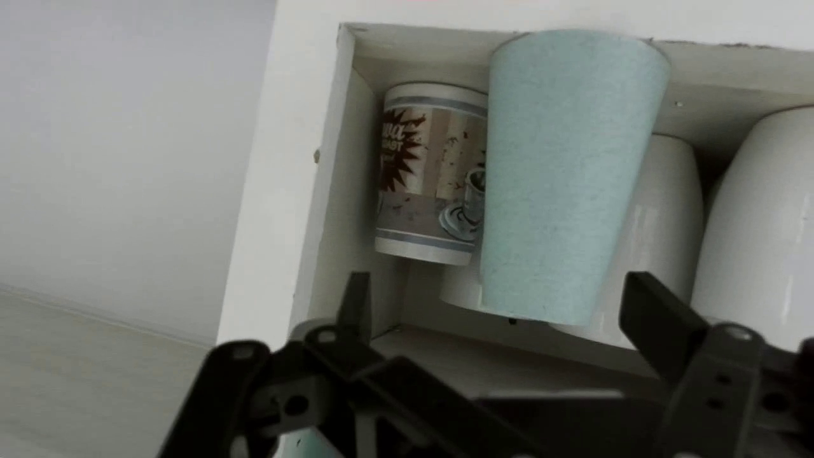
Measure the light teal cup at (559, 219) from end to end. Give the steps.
Physical span ≈ 13.2 cm
Edge pixels: (545, 321), (585, 31)
Span in the image = √((585 − 545)² + (321 − 31)²) = 293 px
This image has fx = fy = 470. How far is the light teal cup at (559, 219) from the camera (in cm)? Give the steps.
Distance from the camera = focal length × physical span / span in the image = 470 × 13.2 / 293 = 21.2 cm
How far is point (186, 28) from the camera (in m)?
0.599
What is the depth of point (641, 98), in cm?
21.1
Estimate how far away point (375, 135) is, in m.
0.347
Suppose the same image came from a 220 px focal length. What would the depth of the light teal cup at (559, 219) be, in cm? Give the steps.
Distance from the camera = focal length × physical span / span in the image = 220 × 13.2 / 293 = 9.9 cm
